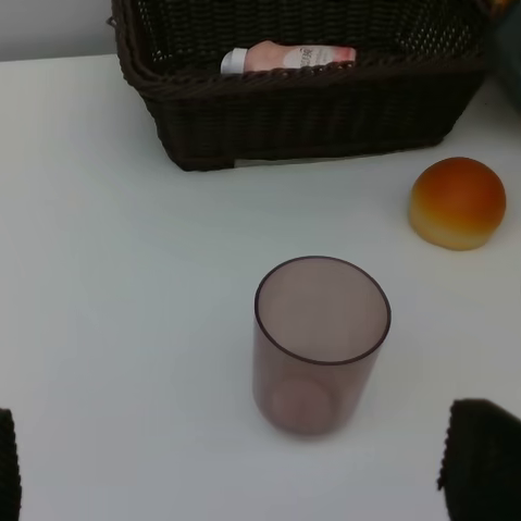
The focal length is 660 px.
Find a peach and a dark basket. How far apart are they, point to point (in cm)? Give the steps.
Peach: at (457, 202), depth: about 45.7 cm
Dark basket: at (315, 114), depth: about 49.4 cm
Gap across the image: about 11.4 cm
Depth gap = 49.4 - 45.7 = 3.7 cm
Distance = sqrt(gap across the image^2 + depth gap^2) = sqrt(11.4^2 + 3.7^2) = 12.0 cm
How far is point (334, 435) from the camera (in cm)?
39.2
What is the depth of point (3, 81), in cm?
61.8
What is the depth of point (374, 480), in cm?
37.5
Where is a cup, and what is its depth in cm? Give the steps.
Position in the image: (321, 342)
Edge pixels: (319, 436), (323, 257)
Size in pixels = sqrt((323 - 319)^2 + (436 - 257)^2) = 179 px
Real size: about 10.3 cm
Depth = focal length * real size / size in pixels = 660 * 10.3 / 179 = 38.0 cm
